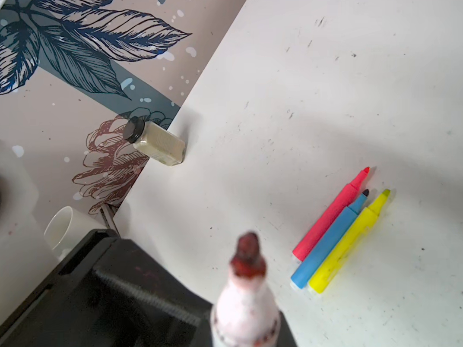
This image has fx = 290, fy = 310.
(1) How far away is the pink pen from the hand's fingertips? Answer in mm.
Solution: 235 millimetres
